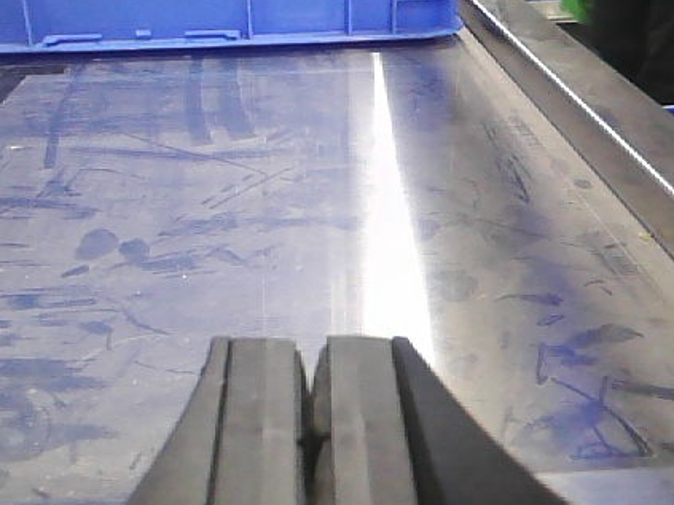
Can you tell if the raised steel rail at pixel (625,147) is more than 70 centimetres away from the camera?
(A) Yes (B) No
B
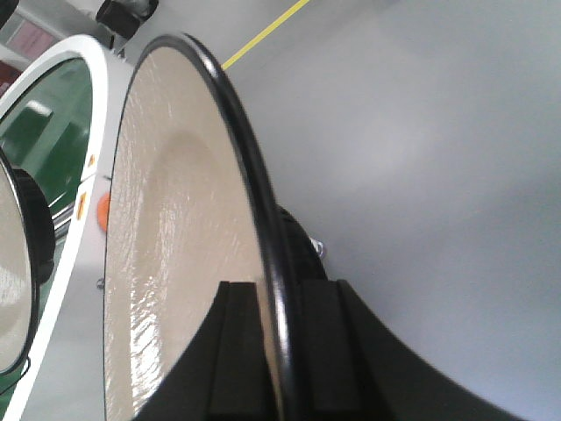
Can you tell if the point at (462,181) is more than 250 centimetres away from the camera?
(A) No (B) Yes
A
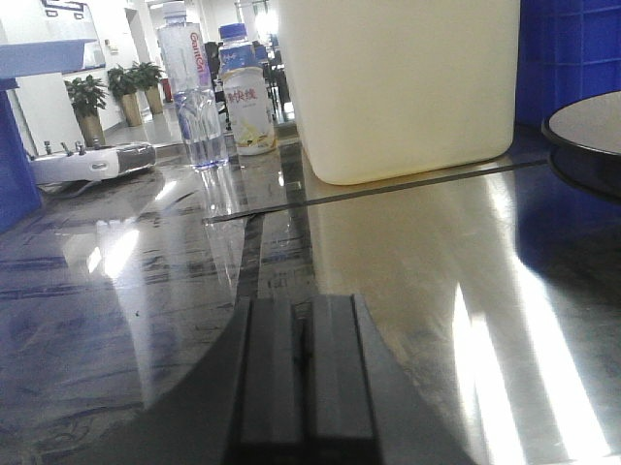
Can you tell if the small drink bottle at pixel (245,97) is more than 100 centimetres away from the camera?
(A) Yes (B) No
B
